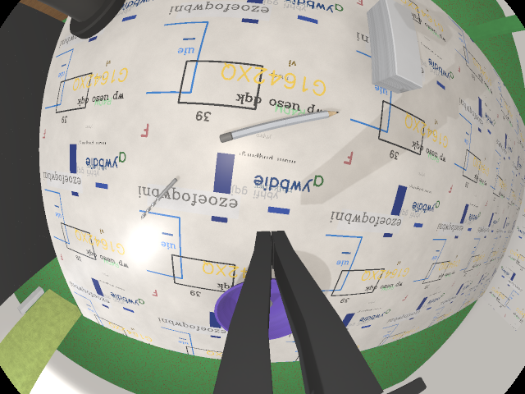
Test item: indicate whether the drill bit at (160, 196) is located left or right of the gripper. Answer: I'm going with left.
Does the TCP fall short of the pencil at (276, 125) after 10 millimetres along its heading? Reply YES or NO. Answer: YES
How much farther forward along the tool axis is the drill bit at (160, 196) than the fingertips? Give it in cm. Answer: 3.7 centimetres along the approach axis.
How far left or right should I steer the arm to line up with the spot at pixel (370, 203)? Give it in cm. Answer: My estimate is 11.4 centimetres to the right.
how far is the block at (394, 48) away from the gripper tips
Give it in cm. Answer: Roughly 20.6 centimetres.
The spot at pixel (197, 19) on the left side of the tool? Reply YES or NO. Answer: YES
